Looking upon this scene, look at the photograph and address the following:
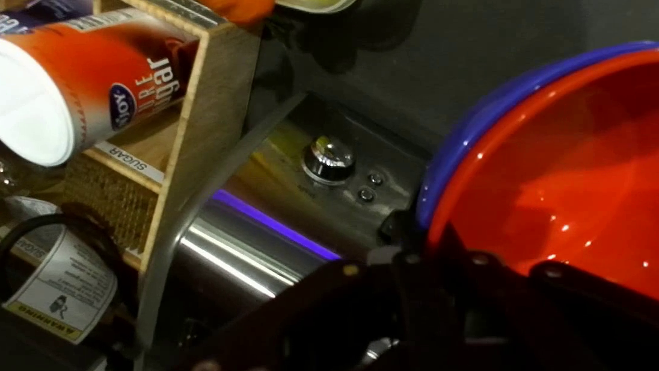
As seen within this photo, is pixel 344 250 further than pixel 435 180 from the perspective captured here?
Yes

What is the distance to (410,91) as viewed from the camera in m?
0.363

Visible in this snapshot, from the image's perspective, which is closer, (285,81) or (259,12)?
(259,12)

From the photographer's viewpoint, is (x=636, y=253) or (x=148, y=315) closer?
(x=636, y=253)

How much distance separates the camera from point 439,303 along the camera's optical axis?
9.8cm

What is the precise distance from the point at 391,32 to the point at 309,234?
180 millimetres

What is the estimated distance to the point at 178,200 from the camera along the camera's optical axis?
0.381m

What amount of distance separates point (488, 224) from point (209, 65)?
23.3cm

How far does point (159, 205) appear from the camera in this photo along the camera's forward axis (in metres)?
0.365

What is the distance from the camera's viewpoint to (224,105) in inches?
15.11

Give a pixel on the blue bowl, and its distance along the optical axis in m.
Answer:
[462,130], 0.142 m

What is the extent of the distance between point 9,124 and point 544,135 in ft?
0.983

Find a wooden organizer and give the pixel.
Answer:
[222,82]

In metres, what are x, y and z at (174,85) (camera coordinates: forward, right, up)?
(0.332, -0.114, 0.074)

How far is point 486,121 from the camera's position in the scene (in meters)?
0.134

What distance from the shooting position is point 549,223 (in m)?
0.205

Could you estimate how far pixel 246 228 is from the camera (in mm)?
260

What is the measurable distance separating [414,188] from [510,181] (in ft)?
0.410

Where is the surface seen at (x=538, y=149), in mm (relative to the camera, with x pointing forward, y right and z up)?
(185, 89, 15)

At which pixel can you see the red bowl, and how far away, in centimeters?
[608,178], 19.5 centimeters
